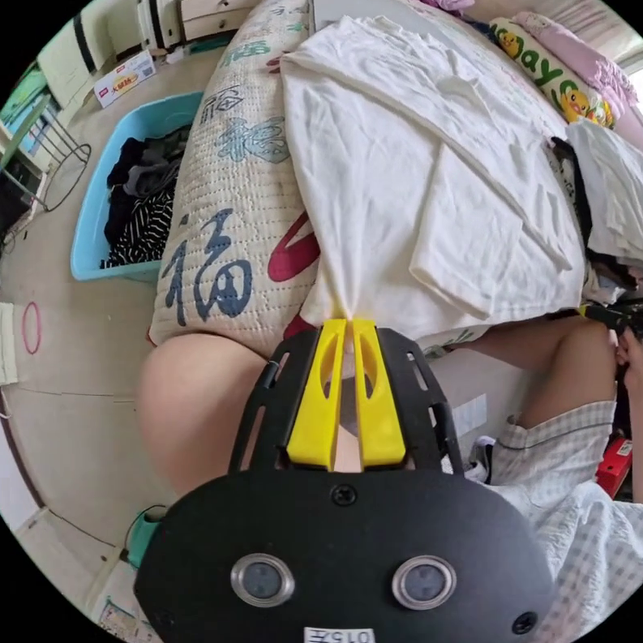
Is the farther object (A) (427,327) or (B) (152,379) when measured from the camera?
(A) (427,327)

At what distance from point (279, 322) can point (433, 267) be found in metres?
0.150

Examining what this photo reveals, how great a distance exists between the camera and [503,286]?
0.728 ft

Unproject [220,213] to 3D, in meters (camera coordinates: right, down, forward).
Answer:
(-0.093, -0.096, 0.184)

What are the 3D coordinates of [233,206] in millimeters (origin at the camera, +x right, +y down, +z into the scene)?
(-83, -103, 184)

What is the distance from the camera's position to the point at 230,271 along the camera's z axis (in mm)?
181

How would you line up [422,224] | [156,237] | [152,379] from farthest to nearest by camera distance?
[156,237]
[422,224]
[152,379]

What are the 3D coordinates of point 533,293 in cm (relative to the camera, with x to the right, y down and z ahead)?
(30.8, -3.9, 23.7)

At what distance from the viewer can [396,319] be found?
0.203m

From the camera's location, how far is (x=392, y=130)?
0.200 metres

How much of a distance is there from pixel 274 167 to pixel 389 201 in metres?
0.119

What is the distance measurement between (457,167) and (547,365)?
0.401m

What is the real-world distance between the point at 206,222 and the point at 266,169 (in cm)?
7.8

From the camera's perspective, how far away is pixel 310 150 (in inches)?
7.29

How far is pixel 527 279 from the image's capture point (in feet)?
0.747

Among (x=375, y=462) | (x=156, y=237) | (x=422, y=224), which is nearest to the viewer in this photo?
(x=375, y=462)

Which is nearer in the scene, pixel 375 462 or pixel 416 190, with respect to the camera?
pixel 375 462

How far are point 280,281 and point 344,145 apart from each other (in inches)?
6.04

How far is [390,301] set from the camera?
19.7 centimetres

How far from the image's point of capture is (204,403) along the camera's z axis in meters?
0.160

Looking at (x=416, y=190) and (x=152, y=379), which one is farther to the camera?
(x=416, y=190)

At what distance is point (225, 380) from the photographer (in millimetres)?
172
